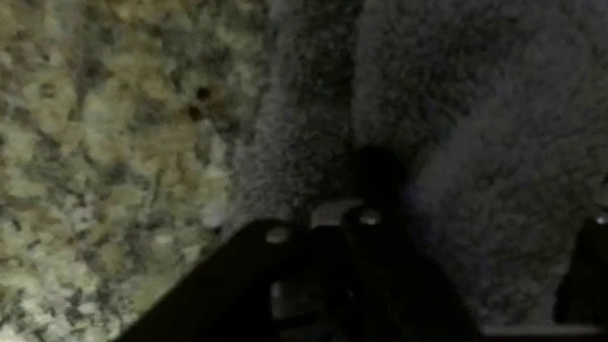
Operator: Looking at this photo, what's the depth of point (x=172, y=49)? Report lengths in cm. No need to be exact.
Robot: 16 centimeters
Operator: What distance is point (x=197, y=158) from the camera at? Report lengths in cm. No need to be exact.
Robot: 17 centimeters
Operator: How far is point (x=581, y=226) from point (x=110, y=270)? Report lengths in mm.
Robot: 120 millimeters
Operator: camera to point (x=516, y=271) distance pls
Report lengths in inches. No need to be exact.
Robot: 5 inches
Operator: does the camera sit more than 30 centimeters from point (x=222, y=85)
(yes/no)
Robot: no
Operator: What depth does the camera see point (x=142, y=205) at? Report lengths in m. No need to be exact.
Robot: 0.17 meters
